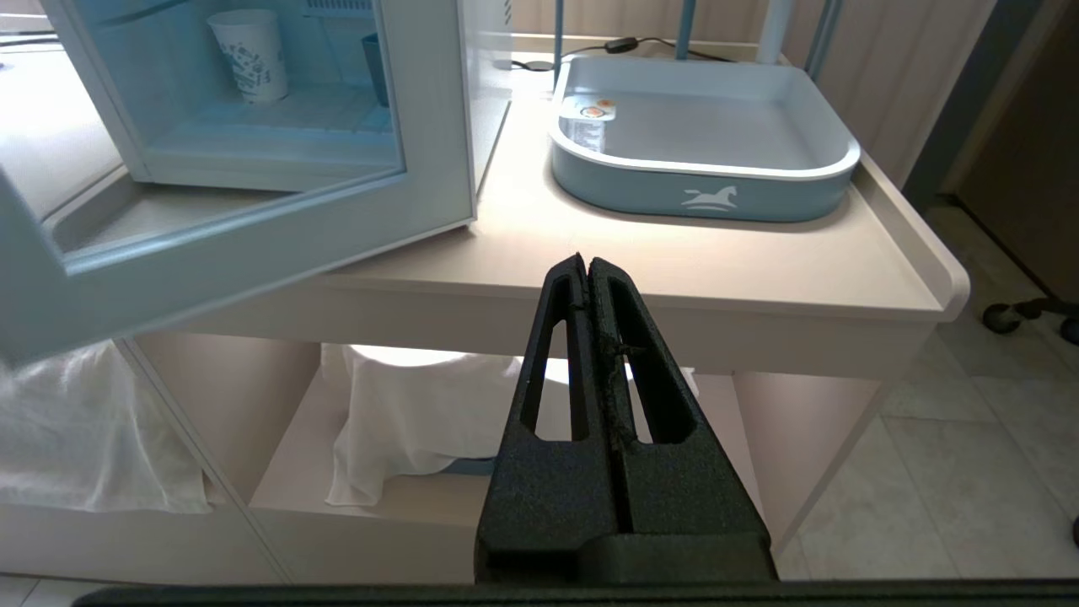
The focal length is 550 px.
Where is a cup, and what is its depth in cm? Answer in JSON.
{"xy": [245, 28], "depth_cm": 59.6}
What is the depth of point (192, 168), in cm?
57.3
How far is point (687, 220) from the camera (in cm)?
57.2
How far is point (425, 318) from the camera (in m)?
0.526
